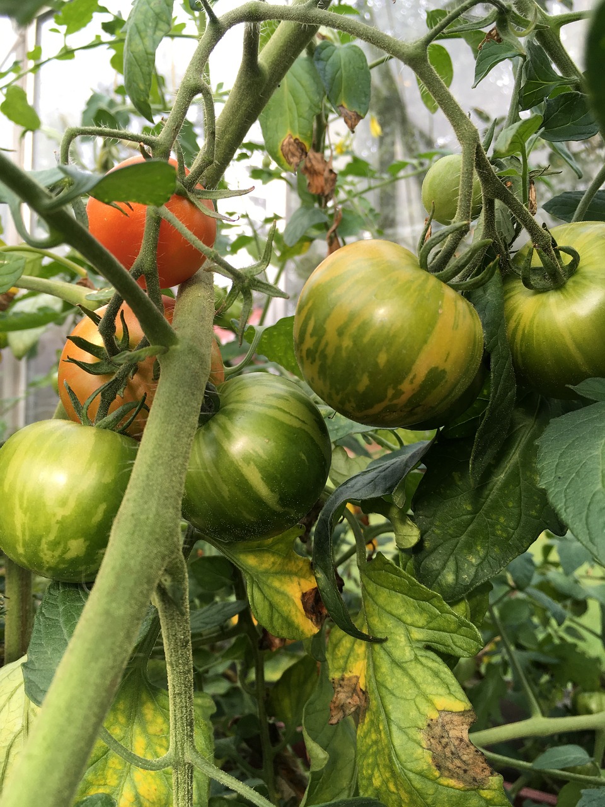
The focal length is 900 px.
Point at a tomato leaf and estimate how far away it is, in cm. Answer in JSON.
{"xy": [498, 378], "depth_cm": 34.5}
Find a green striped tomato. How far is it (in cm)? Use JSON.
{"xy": [384, 336], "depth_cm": 32.3}
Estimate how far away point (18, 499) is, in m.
0.328
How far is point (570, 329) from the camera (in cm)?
33.7
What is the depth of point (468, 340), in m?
0.330
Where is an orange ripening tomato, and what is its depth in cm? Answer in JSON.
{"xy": [134, 383], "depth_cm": 35.9}
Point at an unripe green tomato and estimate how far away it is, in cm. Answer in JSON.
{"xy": [448, 189], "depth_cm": 39.0}
